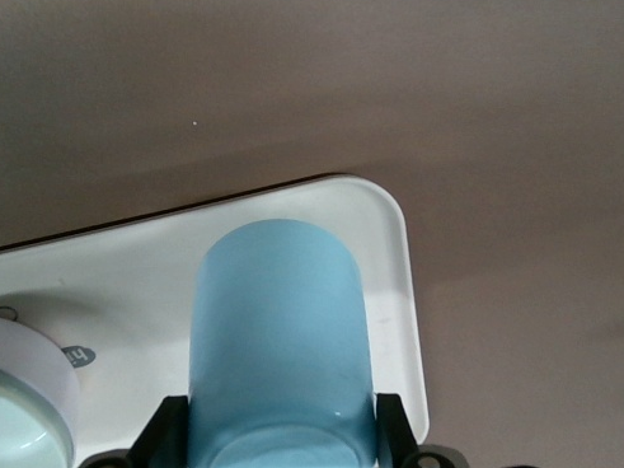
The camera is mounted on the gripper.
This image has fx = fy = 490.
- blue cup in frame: yes
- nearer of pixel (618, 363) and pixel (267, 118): pixel (267, 118)
